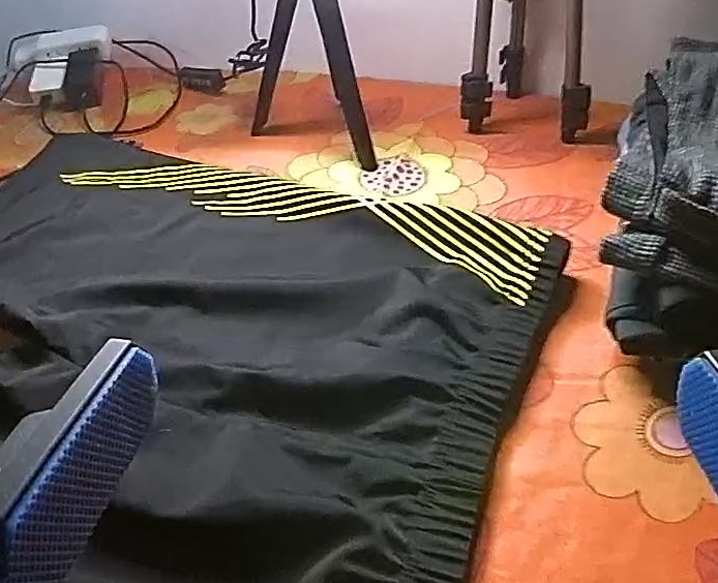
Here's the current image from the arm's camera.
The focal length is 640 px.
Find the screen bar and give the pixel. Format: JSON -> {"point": null}
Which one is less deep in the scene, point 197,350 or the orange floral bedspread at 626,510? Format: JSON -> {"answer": "orange floral bedspread at 626,510"}
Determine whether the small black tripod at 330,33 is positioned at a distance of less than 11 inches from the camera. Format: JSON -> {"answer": false}
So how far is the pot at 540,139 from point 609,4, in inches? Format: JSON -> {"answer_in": null}
